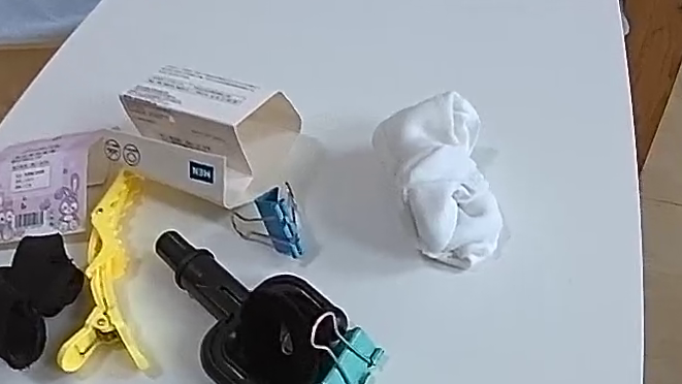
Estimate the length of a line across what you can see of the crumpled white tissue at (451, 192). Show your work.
Physical size ≈ 7.0 cm
Edges: (414, 103), (481, 262)
Apparent size = sqrt((481 - 414)^2 + (262 - 103)^2) = 173 px
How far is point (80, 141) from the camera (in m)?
0.275
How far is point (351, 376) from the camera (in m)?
0.217
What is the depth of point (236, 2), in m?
0.367
